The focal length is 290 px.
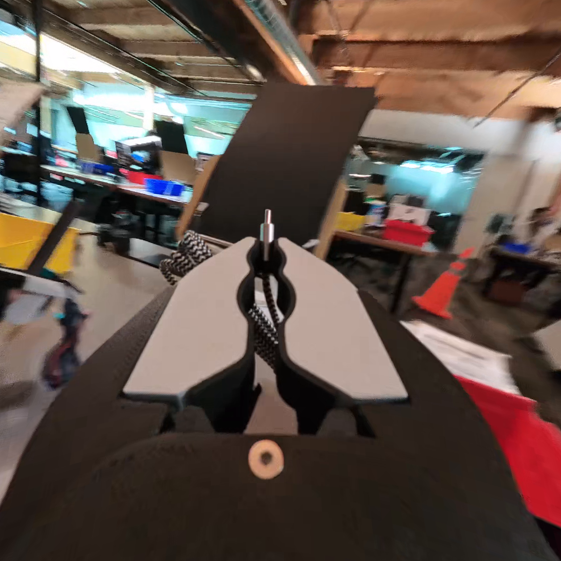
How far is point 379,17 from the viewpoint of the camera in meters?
3.53

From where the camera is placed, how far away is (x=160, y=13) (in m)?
4.47

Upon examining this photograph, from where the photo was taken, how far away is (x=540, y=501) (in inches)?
12.38

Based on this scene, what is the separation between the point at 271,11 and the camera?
2.87 metres

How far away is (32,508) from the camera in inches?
1.92

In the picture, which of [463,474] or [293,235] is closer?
[463,474]

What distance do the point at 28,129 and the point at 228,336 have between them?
15.289 ft

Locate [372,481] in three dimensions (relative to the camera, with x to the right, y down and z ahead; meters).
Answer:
(0.015, 0.032, 0.052)

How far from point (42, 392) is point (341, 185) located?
0.56 metres

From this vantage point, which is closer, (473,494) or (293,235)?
(473,494)

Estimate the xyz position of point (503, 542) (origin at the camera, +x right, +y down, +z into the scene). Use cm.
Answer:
(3.2, 3.7, 4.7)

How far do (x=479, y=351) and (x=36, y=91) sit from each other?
167.1cm

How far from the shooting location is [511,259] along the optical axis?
3909mm

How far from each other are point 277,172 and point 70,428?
0.60 metres

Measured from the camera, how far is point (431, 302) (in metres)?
3.03

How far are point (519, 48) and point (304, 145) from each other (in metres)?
5.55

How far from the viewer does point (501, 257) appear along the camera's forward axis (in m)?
3.98

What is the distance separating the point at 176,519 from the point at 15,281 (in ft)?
1.31

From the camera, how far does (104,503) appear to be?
0.154 ft

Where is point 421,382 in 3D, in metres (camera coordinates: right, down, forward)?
(0.033, 0.023, 0.072)
